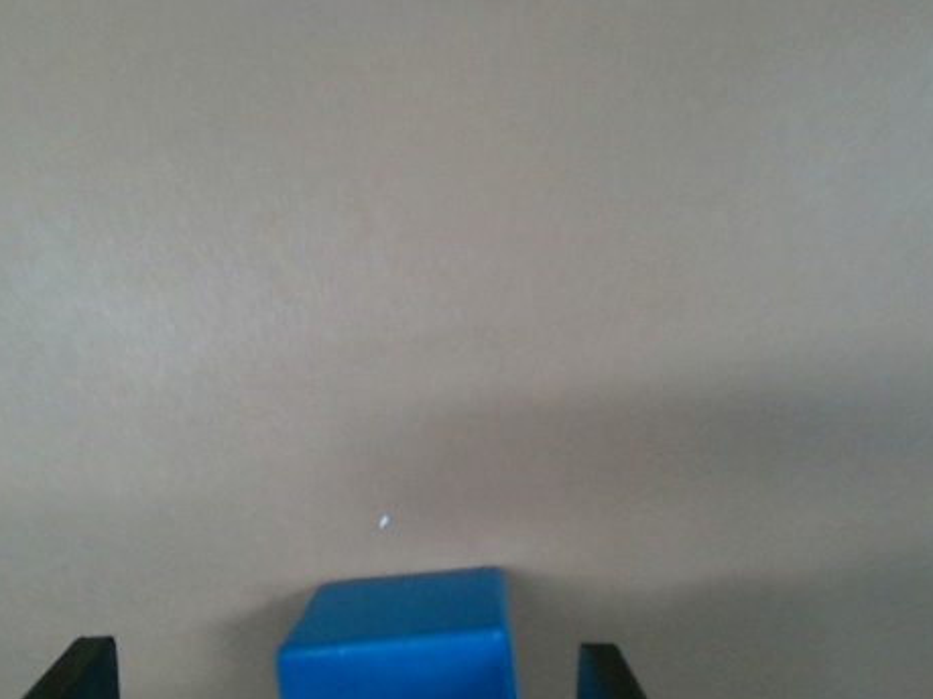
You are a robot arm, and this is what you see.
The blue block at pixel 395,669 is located 0.8 cm from the end effector's fingertips.
